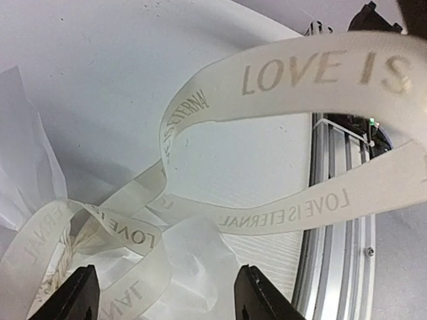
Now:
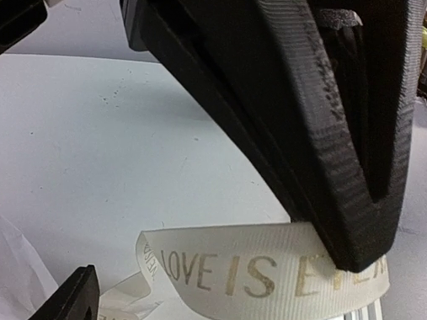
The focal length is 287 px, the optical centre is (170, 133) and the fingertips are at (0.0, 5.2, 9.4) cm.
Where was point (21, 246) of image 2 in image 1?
[35, 121]
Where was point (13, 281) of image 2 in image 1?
[20, 158]
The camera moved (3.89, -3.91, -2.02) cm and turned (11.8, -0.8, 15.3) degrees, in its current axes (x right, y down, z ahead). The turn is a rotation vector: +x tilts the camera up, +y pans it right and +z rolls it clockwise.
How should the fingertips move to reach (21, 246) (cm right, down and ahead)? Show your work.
Same point in image 1: (35, 121)
Lens distortion: too large to triangulate
Depth by eye ≈ 21.5 cm
Right of the camera ≈ -13.0 cm
Down from the camera ≈ 9.8 cm
From the fingertips = (right, down, depth) − fingertips = (-13.0, 9.8, 21.5) − (0.0, 5.2, 9.4) = (-13.0, 4.6, 12.1) cm
Between the fingers? no
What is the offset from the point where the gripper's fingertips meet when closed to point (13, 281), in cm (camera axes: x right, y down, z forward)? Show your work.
Same point in image 1: (20, 158)
Lens distortion: too large to triangulate
Depth by eye ≈ 18.2 cm
Right of the camera ≈ -12.4 cm
Down from the camera ≈ 11.6 cm
From the fingertips = (right, down, depth) − fingertips = (-12.4, 11.6, 18.2) − (0.0, 5.2, 9.4) = (-12.4, 6.4, 8.8) cm
Between the fingers? no
